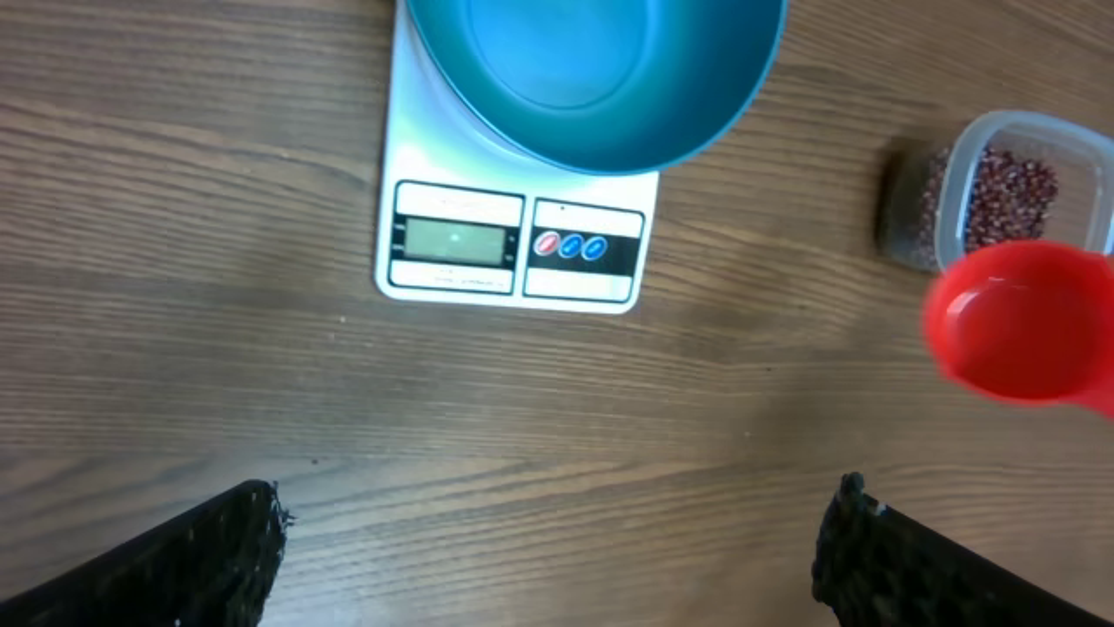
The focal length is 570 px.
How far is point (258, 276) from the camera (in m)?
0.288
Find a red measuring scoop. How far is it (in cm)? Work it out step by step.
Location: (1019, 307)
Opposite edges: (1019, 242), (1019, 403)
Span in pixels = 403 - 242 = 161 px
Actual span ≈ 6.3 cm
Distance from the camera = focal length × actual span / span in pixels = 570 × 6.3 / 161 = 22.3 cm
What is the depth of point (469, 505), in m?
0.346
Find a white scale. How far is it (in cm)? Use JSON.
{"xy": [512, 232], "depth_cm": 31.0}
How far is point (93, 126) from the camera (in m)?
0.256
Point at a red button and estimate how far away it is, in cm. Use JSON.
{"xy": [547, 242], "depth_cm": 31.8}
